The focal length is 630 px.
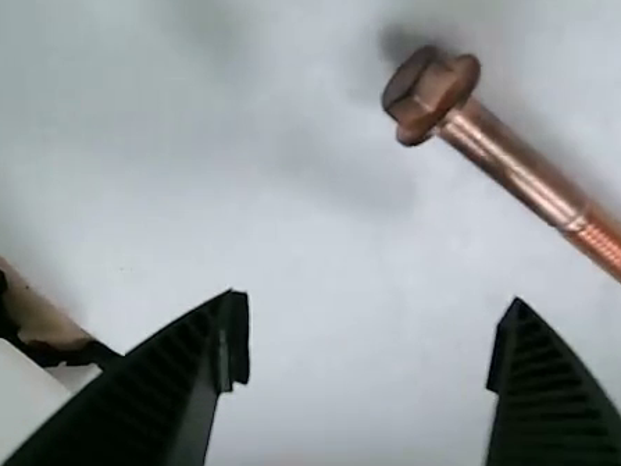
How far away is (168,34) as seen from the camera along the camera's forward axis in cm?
13.8

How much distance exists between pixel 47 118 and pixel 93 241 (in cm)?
4.1

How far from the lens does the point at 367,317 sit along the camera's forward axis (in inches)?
6.95

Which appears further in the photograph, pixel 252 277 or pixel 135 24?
pixel 252 277

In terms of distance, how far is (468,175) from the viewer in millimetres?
141

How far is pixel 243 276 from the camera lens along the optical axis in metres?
0.179

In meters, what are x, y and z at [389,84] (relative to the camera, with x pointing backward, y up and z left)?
(-0.126, 0.030, -0.016)

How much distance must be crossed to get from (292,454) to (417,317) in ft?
0.288

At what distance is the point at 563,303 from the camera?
157mm

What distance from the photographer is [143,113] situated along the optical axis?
0.501 ft

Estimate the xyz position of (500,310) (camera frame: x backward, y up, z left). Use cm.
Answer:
(-16.3, -2.0, -4.8)

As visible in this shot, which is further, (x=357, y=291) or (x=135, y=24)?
(x=357, y=291)

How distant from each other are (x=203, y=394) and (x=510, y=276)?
0.273ft

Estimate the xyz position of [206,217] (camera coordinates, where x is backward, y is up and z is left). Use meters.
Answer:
(-0.169, 0.004, 0.028)

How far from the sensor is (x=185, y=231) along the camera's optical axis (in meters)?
0.174

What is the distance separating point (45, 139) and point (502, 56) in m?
0.117

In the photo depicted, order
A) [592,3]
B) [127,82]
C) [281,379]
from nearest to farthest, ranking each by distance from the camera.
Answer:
1. [592,3]
2. [127,82]
3. [281,379]

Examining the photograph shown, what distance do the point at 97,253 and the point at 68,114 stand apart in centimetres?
4.8

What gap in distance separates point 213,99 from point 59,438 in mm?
84

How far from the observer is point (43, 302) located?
8.36 inches

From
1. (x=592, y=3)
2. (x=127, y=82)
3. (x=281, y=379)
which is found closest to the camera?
(x=592, y=3)

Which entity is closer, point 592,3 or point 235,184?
point 592,3

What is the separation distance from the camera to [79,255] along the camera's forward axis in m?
0.192
